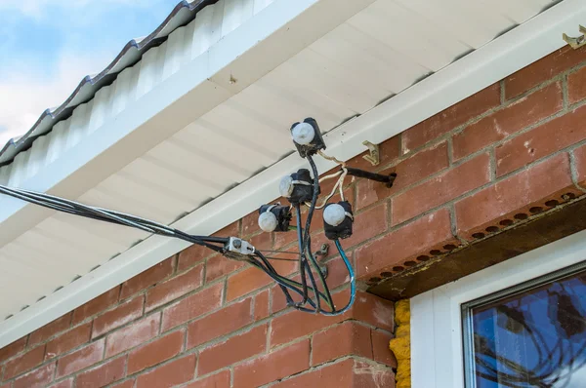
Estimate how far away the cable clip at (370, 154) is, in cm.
237.7
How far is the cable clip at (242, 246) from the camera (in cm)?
215.8
